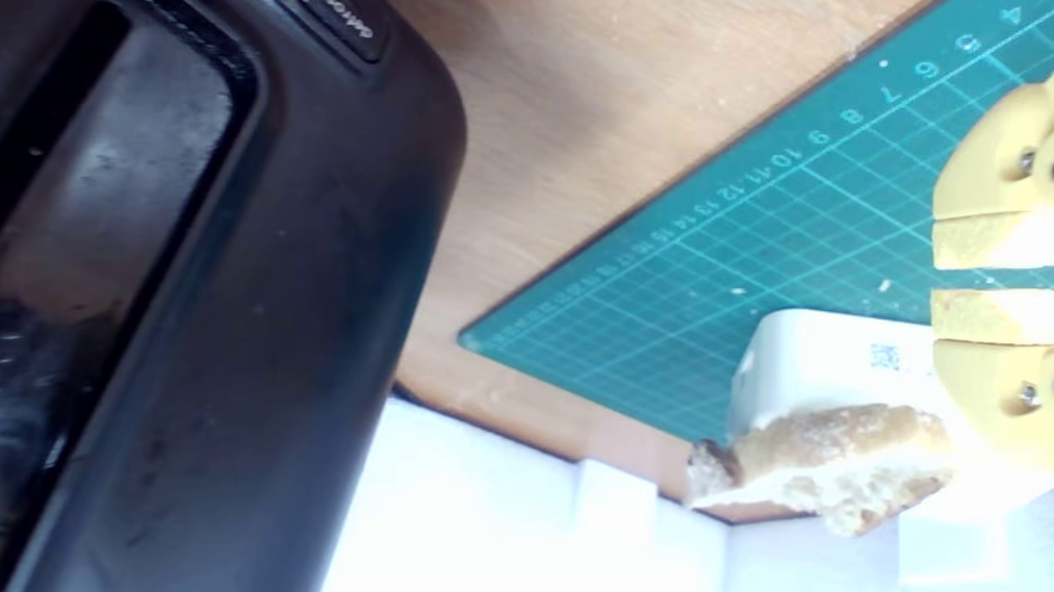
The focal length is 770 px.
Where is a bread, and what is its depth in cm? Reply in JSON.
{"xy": [850, 462], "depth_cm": 32.0}
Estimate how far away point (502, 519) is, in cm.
62.3
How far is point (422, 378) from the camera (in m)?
0.594
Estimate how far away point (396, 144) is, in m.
0.225
